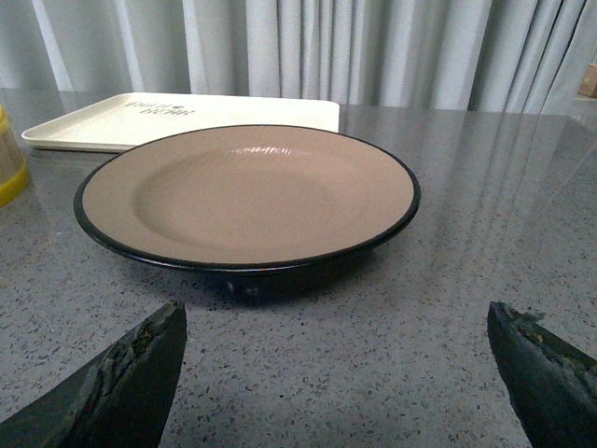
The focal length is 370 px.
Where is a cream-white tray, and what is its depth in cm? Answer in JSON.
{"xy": [127, 120], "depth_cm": 55.6}
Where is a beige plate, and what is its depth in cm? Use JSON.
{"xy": [243, 200], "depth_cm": 29.1}
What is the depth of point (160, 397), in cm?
8.5
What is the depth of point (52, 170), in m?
0.39
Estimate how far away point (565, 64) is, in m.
0.60
